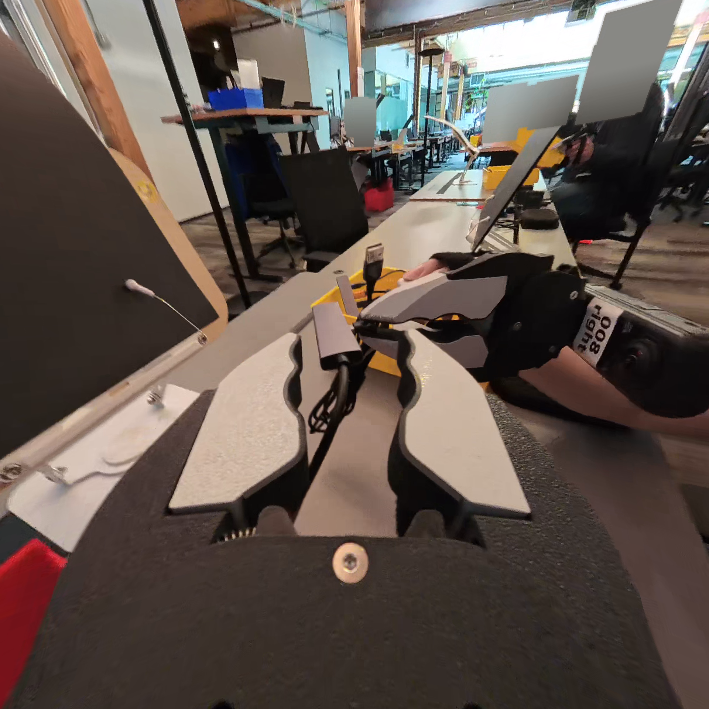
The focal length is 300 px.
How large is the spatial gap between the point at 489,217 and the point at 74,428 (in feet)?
2.875

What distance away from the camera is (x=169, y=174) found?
4470 millimetres

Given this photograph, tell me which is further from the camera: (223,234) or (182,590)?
(223,234)

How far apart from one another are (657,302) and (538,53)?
550.8cm

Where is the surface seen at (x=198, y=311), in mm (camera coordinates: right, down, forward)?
(-199, -54, 379)

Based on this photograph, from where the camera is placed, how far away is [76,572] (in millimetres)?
51

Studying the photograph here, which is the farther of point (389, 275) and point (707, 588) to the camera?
point (389, 275)

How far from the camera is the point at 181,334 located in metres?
0.356

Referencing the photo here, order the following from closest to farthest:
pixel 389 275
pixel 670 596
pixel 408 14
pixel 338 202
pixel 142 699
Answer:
pixel 142 699, pixel 670 596, pixel 389 275, pixel 338 202, pixel 408 14

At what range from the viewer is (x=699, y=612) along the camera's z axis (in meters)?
0.245

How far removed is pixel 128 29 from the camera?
3.715 metres

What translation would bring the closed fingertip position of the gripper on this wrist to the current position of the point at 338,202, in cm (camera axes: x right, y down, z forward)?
(-8.2, -76.5, 136.7)

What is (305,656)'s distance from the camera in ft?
0.131

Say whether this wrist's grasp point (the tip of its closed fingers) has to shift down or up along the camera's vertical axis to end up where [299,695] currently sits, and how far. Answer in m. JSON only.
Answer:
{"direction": "down", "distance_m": 0.051}

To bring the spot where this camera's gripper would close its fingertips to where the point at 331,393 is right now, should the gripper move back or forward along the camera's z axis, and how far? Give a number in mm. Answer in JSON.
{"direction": "forward", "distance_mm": 133}

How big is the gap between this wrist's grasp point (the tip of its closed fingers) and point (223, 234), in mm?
2088

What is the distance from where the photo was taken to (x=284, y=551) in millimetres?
51

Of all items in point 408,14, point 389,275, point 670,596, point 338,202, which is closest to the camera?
point 670,596

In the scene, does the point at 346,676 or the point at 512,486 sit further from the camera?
the point at 512,486

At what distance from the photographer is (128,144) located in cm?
225.9

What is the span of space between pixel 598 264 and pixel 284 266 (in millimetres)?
2783

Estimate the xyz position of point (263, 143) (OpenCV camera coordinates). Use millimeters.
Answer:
(-853, -1987, 2800)

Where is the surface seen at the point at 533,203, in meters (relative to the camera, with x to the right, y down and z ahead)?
(0.838, -0.707, 1.393)

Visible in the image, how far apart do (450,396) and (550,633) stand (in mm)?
55

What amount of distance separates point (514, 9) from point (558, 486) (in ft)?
23.461

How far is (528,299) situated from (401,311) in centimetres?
8.6

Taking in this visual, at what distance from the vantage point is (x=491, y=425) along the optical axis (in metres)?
0.081
